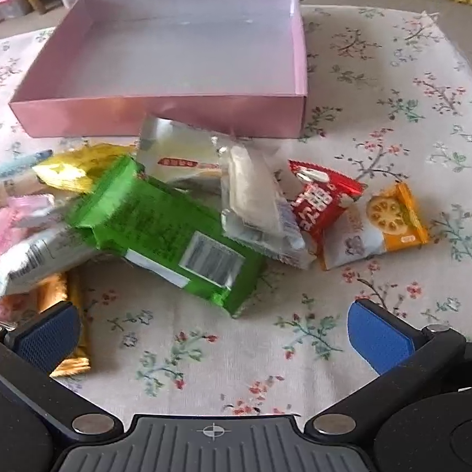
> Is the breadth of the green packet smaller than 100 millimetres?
yes
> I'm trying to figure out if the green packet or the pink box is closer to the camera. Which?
the green packet
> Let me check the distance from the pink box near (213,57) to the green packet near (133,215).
235 millimetres
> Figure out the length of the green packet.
110 millimetres
